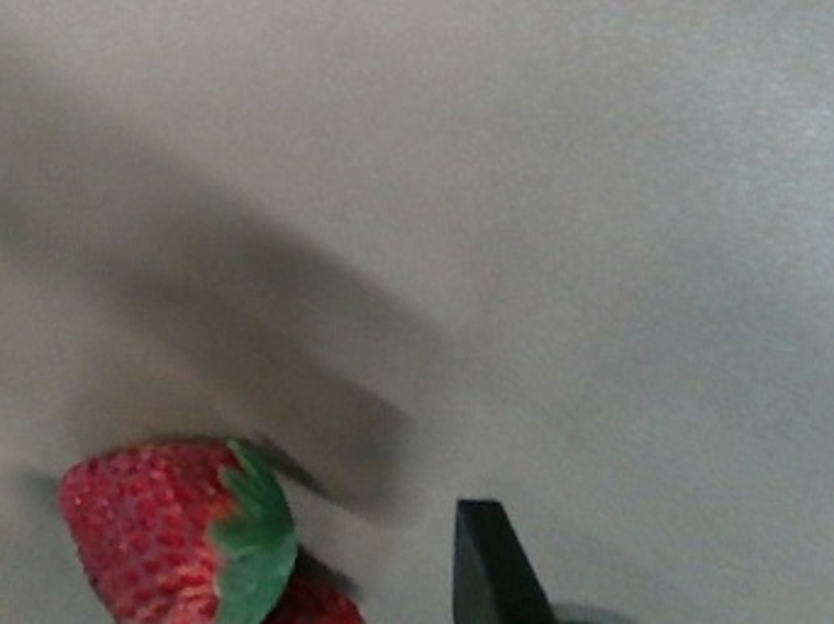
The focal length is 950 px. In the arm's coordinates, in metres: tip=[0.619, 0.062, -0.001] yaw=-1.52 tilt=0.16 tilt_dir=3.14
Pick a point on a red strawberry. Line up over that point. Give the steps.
Red strawberry: at (179, 525)
Spot straight below the gripper: (229, 532)
Offset right in the picture ≈ -0.006 m
Offset up in the picture ≈ 0.016 m
Picture right, in the arm's axes = (cos(yaw), sin(yaw)) = (cos(-1.52), sin(-1.52)) = (0.051, -0.999)
Picture up, in the arm's axes = (-sin(yaw), cos(yaw)) = (0.999, 0.051)
Move = offset right * picture right + offset up * picture up = -0.006 * (0.051, -0.999) + 0.016 * (0.999, 0.051) = (0.016, 0.007) m
Target = tip + move = (0.619, 0.062) + (0.016, 0.007) = (0.635, 0.069) m
Length of the move = sqrt(0.016^2 + 0.007^2) = 0.017 m
Lined up already (within 0.02 m)? 0.017 < 0.02, so yes
